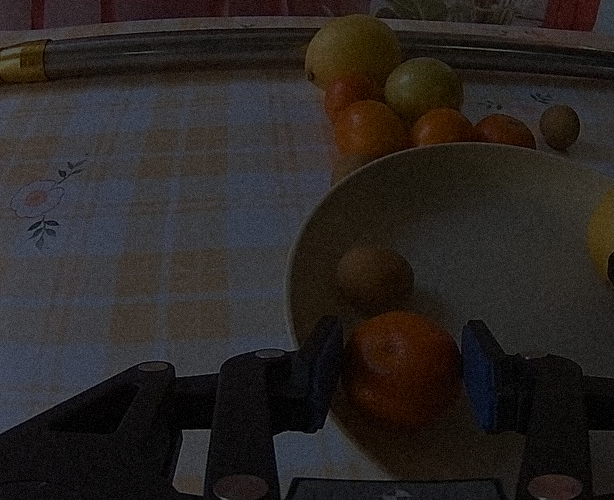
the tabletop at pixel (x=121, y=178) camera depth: 0.27 metres
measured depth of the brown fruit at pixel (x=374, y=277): 0.19 metres
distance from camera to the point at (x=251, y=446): 0.07 metres
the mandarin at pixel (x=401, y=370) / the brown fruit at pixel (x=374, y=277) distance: 0.06 metres
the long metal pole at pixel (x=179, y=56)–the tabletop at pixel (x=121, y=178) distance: 0.13 metres
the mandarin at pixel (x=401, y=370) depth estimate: 0.14 metres
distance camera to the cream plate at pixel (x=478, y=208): 0.25 metres
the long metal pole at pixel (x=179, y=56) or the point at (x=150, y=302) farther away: The long metal pole at pixel (x=179, y=56)
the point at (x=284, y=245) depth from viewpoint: 0.24 metres
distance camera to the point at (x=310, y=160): 0.29 metres
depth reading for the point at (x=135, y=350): 0.19 metres
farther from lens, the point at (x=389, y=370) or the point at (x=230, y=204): The point at (x=230, y=204)
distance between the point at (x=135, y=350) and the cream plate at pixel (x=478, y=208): 0.17 metres
